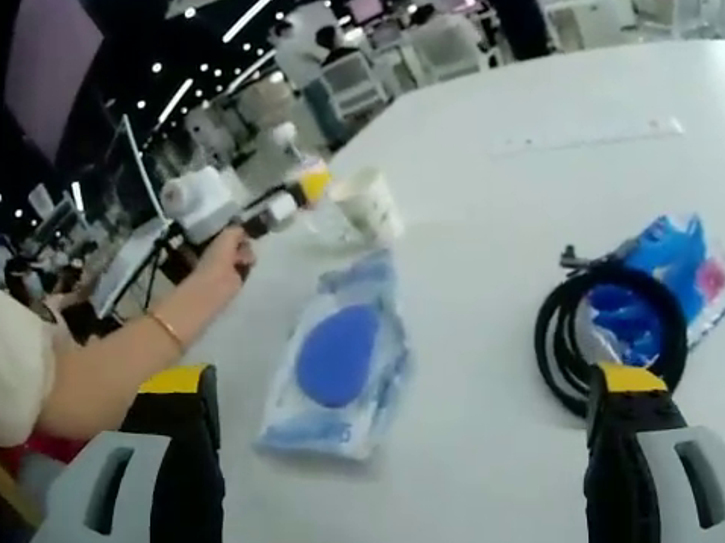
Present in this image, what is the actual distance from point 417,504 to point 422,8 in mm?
2817

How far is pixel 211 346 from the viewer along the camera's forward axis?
425mm

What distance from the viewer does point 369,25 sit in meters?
2.691

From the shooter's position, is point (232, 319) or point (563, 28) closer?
point (232, 319)

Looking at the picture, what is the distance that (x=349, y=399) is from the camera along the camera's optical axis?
23.8 cm

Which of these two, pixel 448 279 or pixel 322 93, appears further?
pixel 322 93

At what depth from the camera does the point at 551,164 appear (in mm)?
330

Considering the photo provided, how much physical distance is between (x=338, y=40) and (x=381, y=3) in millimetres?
656

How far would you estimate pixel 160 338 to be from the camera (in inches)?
10.68

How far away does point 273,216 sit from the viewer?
339 millimetres

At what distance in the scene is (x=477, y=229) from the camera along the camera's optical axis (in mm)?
323

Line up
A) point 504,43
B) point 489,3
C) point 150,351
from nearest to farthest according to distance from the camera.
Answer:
point 150,351 → point 489,3 → point 504,43

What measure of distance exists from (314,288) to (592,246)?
12.27 inches

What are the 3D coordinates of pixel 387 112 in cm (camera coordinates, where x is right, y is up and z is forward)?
(6.9, 48.3, 89.8)

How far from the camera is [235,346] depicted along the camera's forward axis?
394 mm

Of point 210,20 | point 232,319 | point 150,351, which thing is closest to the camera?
point 150,351

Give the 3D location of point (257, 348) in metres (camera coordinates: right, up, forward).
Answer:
(-0.129, -0.095, 0.371)

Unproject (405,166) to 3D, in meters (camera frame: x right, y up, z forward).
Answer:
(0.073, 0.182, 0.531)

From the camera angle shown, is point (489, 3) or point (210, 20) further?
point (210, 20)

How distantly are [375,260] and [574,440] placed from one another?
24.6 centimetres

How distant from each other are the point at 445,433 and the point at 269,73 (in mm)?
5327

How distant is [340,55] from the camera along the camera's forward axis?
2391mm

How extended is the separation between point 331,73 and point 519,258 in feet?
9.302
